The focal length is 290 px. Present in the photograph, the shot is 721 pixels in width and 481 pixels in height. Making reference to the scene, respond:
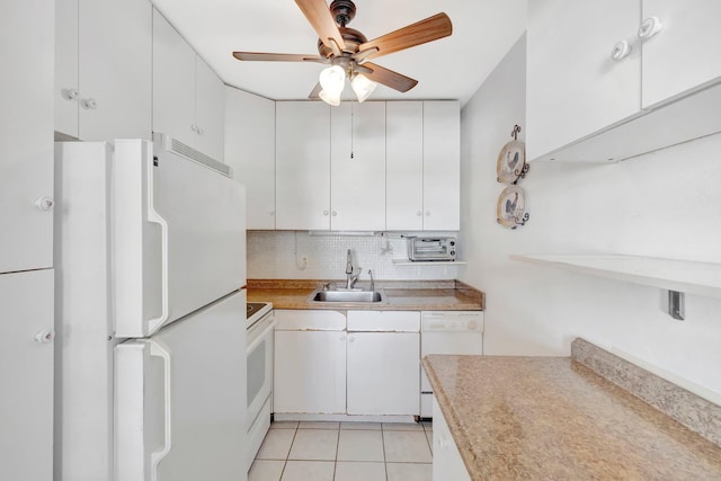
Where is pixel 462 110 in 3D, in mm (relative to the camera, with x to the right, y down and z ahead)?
(836, -1063, 2408)

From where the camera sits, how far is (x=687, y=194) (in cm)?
77

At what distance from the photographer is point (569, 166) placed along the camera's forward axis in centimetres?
121

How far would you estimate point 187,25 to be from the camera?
151cm

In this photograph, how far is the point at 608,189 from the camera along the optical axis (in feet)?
3.32

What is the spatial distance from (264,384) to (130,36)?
1924mm

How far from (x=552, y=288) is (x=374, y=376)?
4.18 feet

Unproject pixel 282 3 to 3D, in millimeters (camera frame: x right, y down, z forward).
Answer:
(-353, -1068, 1325)

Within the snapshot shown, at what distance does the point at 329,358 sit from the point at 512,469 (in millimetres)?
1569

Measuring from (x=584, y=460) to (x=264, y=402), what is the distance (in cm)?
178

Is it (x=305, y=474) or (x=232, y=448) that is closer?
(x=232, y=448)

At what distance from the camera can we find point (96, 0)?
1.07 metres

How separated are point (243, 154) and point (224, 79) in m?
0.51

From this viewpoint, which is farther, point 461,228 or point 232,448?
point 461,228

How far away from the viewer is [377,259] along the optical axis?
2.60 m

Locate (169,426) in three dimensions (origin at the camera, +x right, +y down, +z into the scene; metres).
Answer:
(-0.50, 0.49, 0.77)

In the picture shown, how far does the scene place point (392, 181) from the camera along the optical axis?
2289 millimetres

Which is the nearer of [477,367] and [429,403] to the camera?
[477,367]

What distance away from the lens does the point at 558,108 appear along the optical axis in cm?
84

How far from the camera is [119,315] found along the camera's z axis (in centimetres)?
70

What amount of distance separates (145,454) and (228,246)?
0.66 meters

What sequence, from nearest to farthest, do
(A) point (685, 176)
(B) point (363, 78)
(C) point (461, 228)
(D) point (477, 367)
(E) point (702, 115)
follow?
(E) point (702, 115) < (A) point (685, 176) < (D) point (477, 367) < (B) point (363, 78) < (C) point (461, 228)

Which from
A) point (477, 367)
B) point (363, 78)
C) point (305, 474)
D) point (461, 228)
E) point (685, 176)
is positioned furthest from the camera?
point (461, 228)
